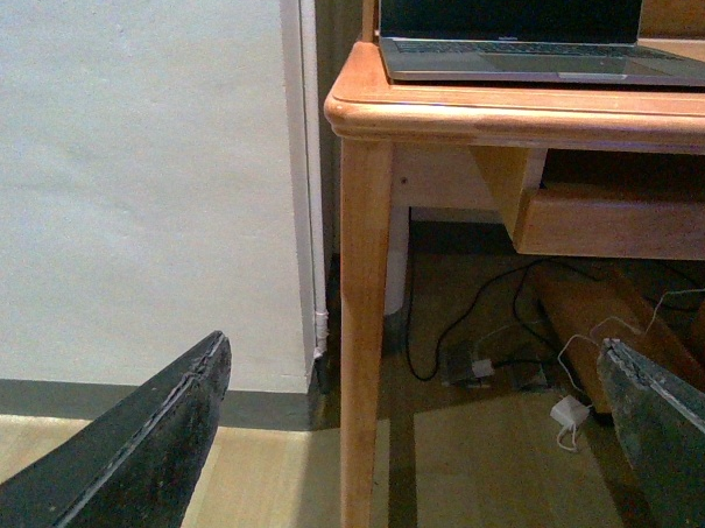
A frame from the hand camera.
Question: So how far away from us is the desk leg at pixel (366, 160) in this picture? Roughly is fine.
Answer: The distance between the camera and the desk leg comes out to 33 cm.

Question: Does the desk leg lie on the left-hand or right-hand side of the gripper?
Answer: Measured against the claw, the desk leg lies left.

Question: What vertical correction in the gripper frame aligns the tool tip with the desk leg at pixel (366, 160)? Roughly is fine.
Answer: It's 4 cm down.

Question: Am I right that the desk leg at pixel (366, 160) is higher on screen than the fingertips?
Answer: Yes.

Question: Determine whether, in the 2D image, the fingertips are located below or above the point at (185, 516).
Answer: The fingertips appear above the point at (185, 516) in the 2D image.

